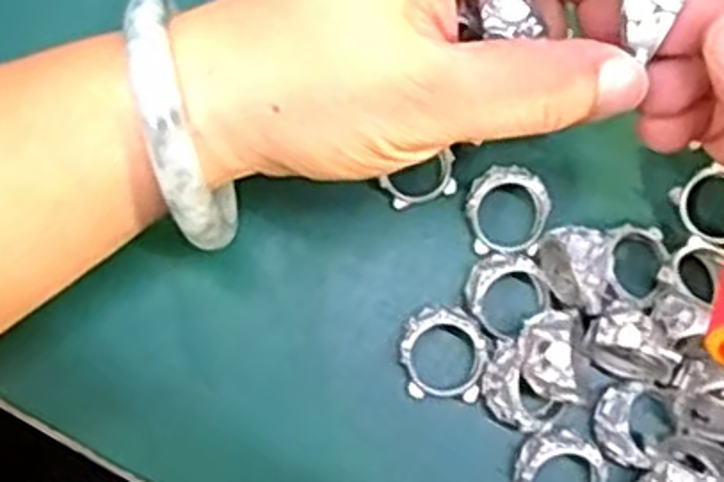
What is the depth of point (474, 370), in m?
0.283
